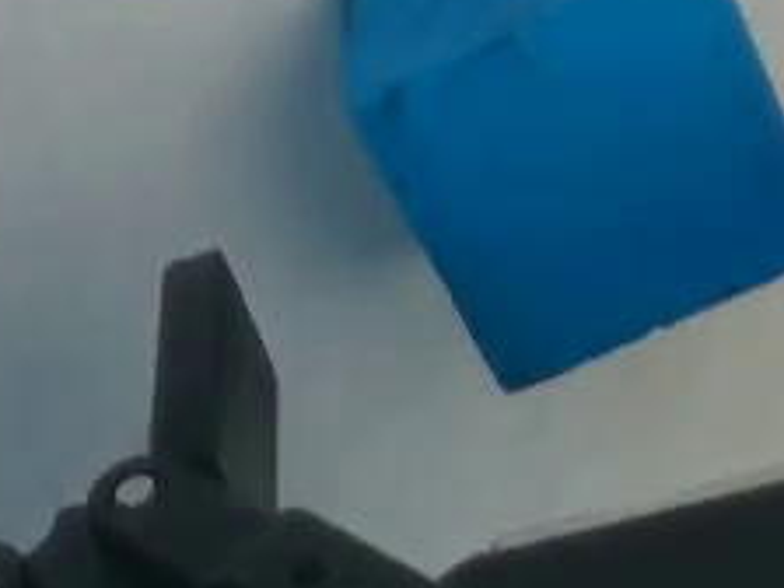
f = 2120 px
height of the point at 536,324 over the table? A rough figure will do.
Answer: 0.05 meters
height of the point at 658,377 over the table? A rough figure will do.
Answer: 0.00 meters
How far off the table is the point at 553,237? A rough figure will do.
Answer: 0.05 meters
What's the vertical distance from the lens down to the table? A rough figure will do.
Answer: 0.30 meters
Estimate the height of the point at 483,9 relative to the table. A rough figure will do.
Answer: 0.05 meters
